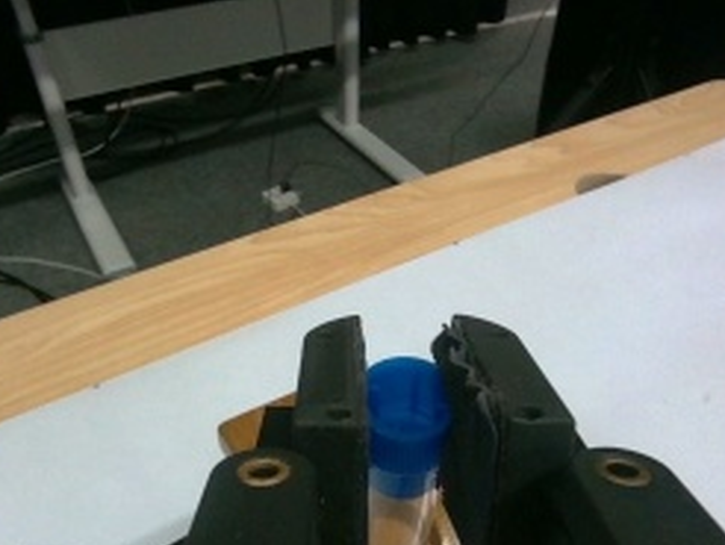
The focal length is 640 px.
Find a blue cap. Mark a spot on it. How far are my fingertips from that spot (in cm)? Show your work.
Where the fingertips would meet: at (399, 394), depth ≈ 11.4 cm
Blue cap: at (408, 405), depth ≈ 9.4 cm
Forward = object depth - fingertip depth = 9.4 - 11.4 = -2.0 cm
Right of the fingertips ≈ 0.0 cm
Down from the fingertips ≈ 0.0 cm
Total distance = √(forward² + right² + down²) = √((-2.0)² + 0.0² + 0.0²) = 2.0 cm
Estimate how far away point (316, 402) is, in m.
0.080
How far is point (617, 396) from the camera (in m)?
0.272
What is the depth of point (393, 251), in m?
0.384
